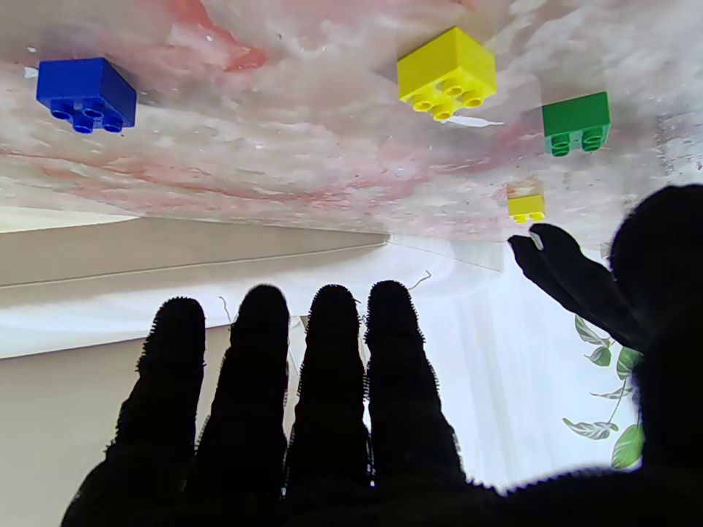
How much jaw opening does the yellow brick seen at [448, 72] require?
approx. 4.3 centimetres

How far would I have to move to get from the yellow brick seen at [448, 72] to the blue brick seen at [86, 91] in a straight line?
approx. 16.0 centimetres

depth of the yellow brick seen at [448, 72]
approx. 16.7 centimetres

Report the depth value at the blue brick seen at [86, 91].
approx. 18.1 centimetres

